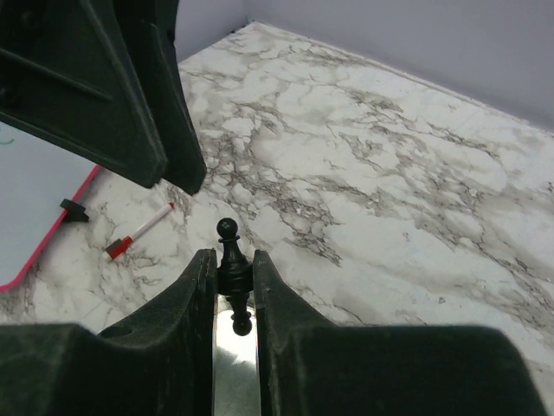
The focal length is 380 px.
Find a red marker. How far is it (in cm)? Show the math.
Pixel: (116, 249)
Edge pixels: (103, 257), (172, 208)
Apparent size = √((172 - 103)² + (257 - 208)²) = 85 px
Physical size ≈ 10.8 cm
Distance = focal length · physical size / apparent size = 380 · 10.8 / 85 = 48.3 cm
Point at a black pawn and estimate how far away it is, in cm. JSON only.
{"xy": [235, 268], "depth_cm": 14.1}
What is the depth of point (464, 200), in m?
0.434
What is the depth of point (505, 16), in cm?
45.8
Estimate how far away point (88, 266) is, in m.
0.473
